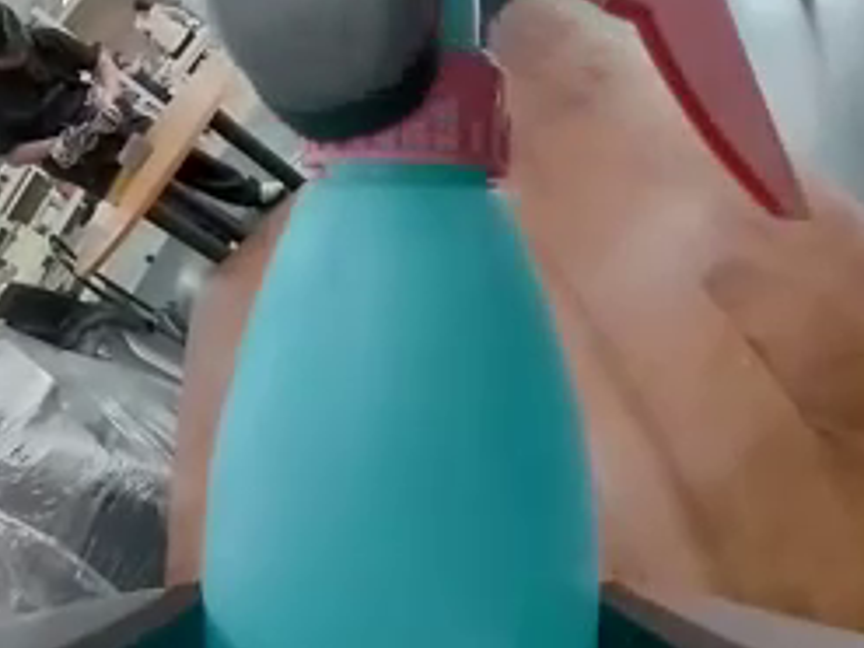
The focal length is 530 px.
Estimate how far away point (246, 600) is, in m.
0.07
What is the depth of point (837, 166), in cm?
87.7
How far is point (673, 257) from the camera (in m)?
0.27
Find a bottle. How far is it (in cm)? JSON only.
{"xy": [397, 562], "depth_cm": 6.3}
